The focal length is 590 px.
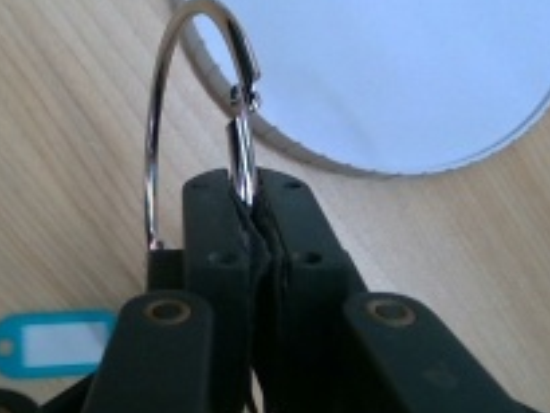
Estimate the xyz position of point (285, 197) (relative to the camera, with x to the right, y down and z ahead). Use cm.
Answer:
(0.2, -0.2, 11.0)

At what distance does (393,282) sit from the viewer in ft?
0.77

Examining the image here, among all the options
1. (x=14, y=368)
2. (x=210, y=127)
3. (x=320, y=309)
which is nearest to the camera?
(x=320, y=309)

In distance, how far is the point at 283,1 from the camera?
8.37 inches

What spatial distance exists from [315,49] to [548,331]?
14.9 centimetres

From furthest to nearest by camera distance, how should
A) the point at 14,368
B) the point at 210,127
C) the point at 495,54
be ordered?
the point at 495,54 → the point at 210,127 → the point at 14,368

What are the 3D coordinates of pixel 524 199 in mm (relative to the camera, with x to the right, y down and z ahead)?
(100, -3, 254)

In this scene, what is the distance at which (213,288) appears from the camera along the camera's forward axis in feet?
0.27

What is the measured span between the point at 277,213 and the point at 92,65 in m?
0.14

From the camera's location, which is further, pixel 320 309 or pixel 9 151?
pixel 9 151

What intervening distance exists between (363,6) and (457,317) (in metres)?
0.13

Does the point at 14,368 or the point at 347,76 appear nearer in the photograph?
the point at 14,368

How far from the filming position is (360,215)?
0.23 meters

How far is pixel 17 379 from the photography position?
191mm

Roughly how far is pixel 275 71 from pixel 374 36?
1.64 inches

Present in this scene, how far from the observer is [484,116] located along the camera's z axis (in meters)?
0.23

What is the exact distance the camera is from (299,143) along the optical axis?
0.21m

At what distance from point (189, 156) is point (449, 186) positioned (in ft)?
0.35

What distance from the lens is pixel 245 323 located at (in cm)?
8.3

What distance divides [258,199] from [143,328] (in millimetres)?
50

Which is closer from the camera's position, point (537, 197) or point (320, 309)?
point (320, 309)

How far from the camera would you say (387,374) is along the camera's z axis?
0.214ft

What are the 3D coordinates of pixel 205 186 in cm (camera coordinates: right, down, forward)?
(-1.5, -0.4, 12.1)
